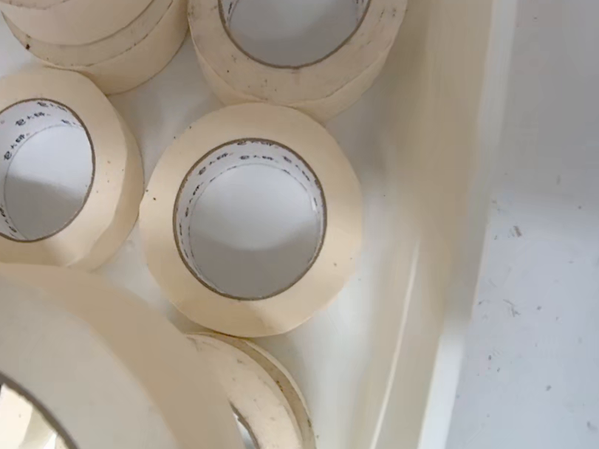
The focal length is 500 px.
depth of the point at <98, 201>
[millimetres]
261 millimetres
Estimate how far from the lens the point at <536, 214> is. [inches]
12.4 inches
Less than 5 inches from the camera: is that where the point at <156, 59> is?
No
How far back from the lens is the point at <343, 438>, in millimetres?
280 millimetres
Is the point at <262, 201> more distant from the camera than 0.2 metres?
Yes
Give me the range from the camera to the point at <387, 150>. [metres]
0.311 metres
